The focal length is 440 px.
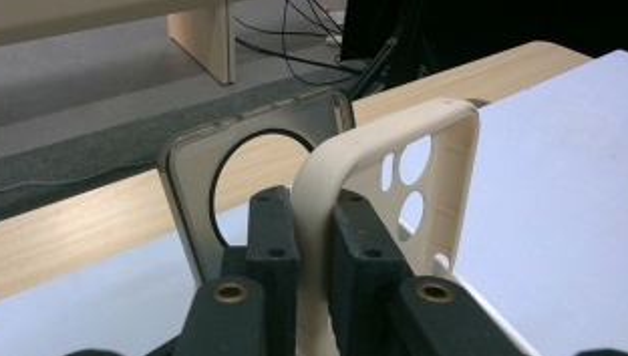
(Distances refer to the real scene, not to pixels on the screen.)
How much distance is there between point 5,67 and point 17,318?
204.9 cm

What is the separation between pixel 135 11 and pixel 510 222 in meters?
1.463

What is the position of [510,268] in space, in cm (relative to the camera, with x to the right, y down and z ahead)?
(13.3, 6.2, 31.0)

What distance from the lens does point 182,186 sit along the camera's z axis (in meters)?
0.139

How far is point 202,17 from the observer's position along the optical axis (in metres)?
1.743

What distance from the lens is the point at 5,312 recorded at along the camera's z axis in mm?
244

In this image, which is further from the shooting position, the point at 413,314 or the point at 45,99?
the point at 45,99

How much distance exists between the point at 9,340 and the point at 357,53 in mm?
1608

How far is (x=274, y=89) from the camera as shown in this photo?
1.827 meters

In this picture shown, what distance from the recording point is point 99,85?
1.756m

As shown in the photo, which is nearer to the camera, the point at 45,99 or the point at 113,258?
the point at 113,258

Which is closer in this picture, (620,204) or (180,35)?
(620,204)

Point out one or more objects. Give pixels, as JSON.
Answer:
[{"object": "beige phone case", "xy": [391, 184]}]

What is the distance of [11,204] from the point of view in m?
1.220

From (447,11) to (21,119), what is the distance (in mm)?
1544

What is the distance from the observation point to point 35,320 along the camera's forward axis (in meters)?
0.242

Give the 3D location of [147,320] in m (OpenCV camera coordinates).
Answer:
(-0.099, 0.085, 0.248)

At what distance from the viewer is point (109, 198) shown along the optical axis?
356 mm
